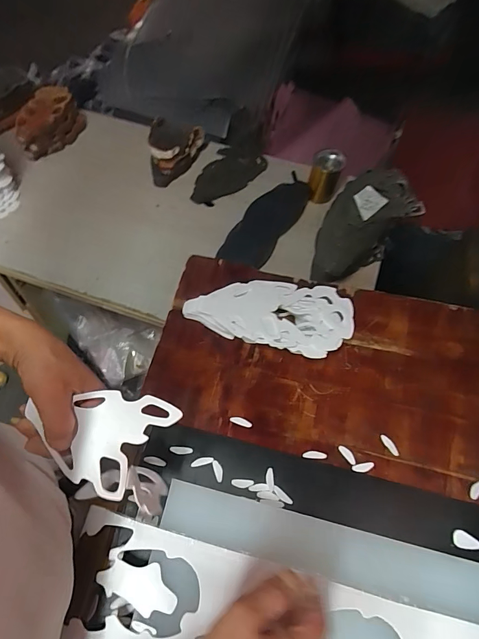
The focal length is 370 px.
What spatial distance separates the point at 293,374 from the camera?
57.8cm

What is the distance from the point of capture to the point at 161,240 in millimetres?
913

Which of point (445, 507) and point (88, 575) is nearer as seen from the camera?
point (88, 575)

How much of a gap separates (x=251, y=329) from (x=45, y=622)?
17.11 inches

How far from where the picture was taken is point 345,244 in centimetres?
74.8

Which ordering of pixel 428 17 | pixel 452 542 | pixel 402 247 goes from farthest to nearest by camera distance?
pixel 428 17
pixel 402 247
pixel 452 542

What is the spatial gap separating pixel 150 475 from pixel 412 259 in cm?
144.9

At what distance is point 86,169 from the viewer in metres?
1.019

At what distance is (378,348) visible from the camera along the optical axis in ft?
2.026

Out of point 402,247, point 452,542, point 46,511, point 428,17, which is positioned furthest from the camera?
point 428,17

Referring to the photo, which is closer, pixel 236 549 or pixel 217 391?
pixel 236 549

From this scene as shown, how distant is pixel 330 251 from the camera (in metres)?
0.765

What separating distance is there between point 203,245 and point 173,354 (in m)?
0.386

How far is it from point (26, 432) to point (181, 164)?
82.0 centimetres

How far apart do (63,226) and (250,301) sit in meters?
0.592

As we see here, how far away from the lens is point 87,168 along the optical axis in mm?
1017

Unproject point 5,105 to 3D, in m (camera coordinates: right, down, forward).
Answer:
(-0.651, -0.584, 1.045)

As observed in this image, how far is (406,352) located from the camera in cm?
61.7

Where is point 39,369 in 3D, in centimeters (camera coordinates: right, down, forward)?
(-18.9, 4.7, 32.4)

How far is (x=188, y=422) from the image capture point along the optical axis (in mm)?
524

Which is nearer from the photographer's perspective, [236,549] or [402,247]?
[236,549]

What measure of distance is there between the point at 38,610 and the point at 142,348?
88.1 cm

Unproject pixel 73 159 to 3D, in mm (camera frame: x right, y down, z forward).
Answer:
(-458, -428, 1032)
